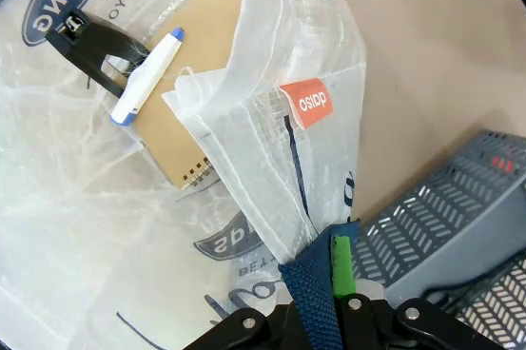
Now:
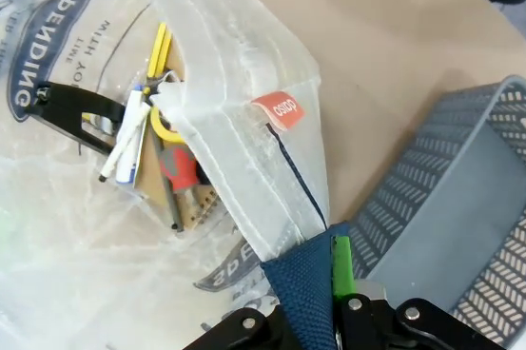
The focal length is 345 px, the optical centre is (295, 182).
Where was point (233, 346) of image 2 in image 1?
on the gripper
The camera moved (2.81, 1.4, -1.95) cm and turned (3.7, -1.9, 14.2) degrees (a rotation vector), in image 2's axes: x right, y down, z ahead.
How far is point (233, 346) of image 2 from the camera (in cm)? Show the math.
Same point in image 1: it moves with the camera, so can't triangulate
Estimated depth ≈ 8.8 cm
